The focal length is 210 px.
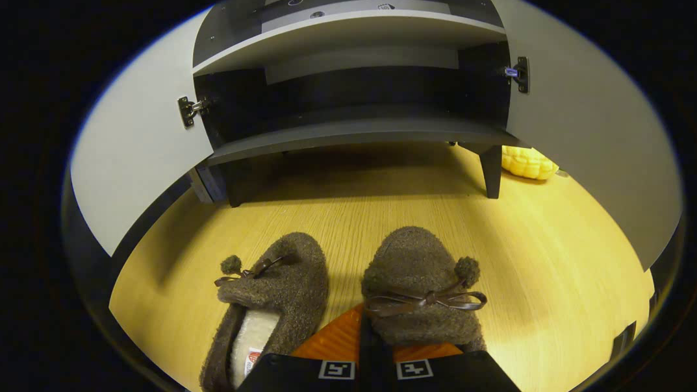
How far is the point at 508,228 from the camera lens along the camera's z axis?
225 millimetres

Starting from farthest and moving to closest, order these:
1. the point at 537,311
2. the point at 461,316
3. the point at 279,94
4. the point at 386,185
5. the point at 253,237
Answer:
the point at 279,94 > the point at 386,185 > the point at 253,237 > the point at 537,311 > the point at 461,316

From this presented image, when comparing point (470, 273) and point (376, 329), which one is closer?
point (376, 329)

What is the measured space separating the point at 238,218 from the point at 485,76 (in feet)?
1.638

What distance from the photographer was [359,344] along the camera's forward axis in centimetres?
8.0

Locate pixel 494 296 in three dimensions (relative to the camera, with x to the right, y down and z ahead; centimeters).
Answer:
(14.9, 11.5, 15.2)

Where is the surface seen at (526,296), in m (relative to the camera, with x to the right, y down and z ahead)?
(0.189, 0.118, 0.136)

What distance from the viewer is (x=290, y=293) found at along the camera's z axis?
151 mm

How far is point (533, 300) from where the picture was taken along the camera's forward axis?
128 millimetres

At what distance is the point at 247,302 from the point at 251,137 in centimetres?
30.1

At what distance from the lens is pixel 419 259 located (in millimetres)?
150

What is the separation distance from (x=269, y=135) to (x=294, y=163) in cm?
18.8

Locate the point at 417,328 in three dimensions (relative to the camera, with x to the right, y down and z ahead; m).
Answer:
(0.035, 0.080, 0.085)

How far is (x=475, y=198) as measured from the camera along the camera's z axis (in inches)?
11.52

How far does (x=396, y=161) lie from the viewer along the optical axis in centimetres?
42.7

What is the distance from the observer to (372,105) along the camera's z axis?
420 millimetres

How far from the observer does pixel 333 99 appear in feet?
1.519

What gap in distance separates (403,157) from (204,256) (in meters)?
0.448

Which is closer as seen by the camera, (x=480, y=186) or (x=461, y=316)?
(x=461, y=316)

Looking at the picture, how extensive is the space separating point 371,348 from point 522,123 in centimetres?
28.7

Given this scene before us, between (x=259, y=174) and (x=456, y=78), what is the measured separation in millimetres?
524

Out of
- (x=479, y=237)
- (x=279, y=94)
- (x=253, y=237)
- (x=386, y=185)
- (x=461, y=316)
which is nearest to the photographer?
(x=461, y=316)

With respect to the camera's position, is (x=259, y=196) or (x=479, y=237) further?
(x=259, y=196)
